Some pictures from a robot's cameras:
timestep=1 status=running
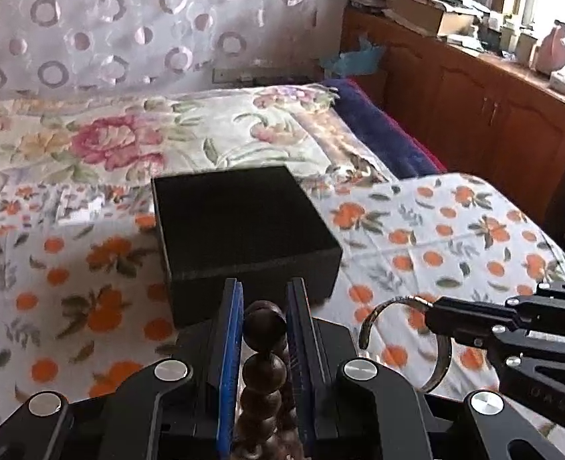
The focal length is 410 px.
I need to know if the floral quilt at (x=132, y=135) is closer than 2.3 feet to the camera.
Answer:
no
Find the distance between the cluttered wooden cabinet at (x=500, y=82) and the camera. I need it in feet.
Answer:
4.3 feet
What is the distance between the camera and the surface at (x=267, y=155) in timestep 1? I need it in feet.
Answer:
3.5 feet
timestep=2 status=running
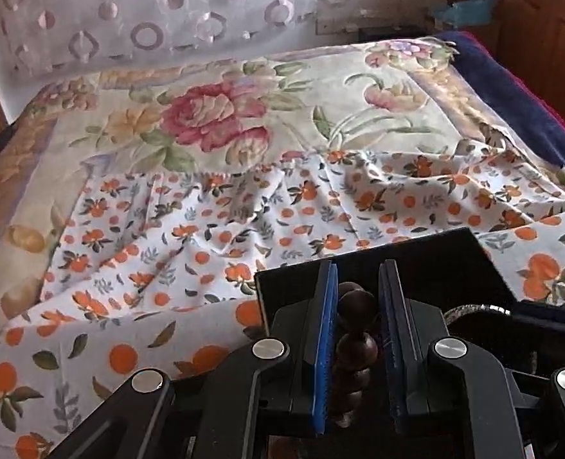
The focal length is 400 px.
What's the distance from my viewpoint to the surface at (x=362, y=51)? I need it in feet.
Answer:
3.6 feet
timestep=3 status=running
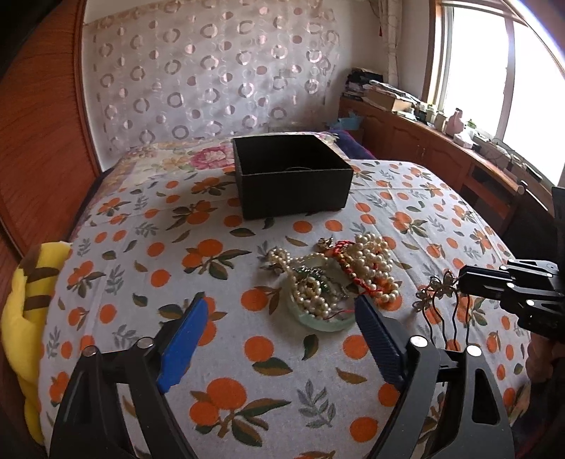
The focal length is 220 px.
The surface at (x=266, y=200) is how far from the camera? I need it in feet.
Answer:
0.8 feet
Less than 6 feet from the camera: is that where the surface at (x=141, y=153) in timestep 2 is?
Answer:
yes
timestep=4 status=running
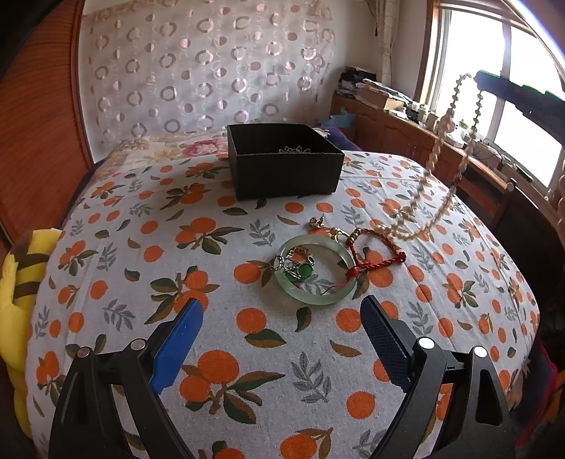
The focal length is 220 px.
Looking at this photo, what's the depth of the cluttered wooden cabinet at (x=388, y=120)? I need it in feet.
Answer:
4.4 feet
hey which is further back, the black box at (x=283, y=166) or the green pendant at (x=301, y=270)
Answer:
the black box
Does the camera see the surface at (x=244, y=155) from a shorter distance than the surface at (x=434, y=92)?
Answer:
yes
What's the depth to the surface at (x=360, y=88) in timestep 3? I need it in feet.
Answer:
5.3 feet
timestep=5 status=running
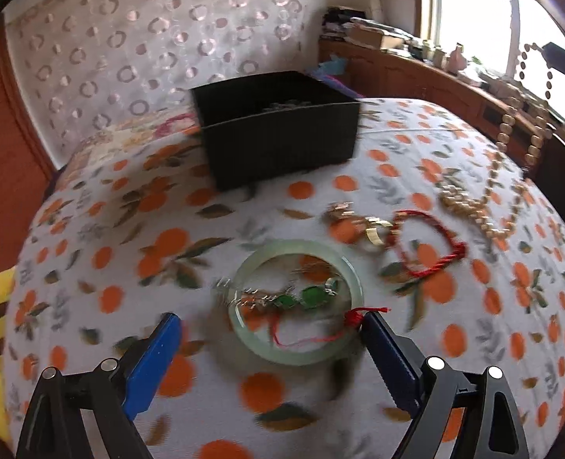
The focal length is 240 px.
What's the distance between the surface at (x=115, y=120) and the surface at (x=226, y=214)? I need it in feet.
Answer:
6.6 feet
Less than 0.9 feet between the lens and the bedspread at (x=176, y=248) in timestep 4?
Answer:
yes
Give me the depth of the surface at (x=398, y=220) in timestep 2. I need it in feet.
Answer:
2.1 feet
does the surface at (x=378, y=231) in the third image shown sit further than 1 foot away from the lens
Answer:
no
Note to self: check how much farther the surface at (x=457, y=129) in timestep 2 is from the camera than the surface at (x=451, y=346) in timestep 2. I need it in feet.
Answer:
2.4 feet
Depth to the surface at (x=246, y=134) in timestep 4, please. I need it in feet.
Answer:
1.0 feet
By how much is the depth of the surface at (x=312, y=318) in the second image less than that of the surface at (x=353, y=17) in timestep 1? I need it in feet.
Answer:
6.4 feet
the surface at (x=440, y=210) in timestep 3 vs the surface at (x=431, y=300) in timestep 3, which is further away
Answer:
the surface at (x=440, y=210) in timestep 3
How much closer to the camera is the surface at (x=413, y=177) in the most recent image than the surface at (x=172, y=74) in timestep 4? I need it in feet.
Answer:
3.5 feet
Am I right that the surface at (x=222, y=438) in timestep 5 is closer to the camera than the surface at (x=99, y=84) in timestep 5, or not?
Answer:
yes
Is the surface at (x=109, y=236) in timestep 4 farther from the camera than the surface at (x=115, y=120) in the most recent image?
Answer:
no
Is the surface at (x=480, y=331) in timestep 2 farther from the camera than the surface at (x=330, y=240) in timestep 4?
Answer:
no
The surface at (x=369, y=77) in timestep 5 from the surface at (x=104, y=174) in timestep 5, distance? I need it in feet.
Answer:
5.9 feet
